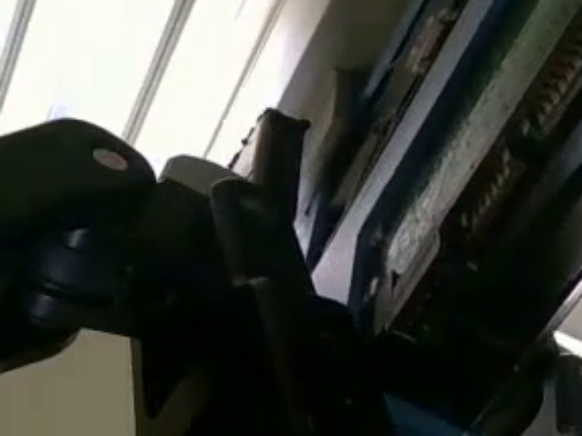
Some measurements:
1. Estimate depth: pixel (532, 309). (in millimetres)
101 mm
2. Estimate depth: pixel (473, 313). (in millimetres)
104 mm
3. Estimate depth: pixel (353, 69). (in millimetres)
238 mm
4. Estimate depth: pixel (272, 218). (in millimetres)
116 mm
